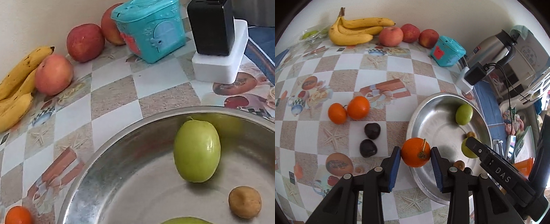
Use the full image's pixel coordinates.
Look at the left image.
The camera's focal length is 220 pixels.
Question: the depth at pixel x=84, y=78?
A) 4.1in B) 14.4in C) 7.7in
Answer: B

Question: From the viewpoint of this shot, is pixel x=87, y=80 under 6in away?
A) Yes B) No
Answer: B

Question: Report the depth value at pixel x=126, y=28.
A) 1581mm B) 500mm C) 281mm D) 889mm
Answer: C

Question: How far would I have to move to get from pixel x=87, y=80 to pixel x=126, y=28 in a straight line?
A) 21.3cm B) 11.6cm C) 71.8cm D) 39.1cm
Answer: B

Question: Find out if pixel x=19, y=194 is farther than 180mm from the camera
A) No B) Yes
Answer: B

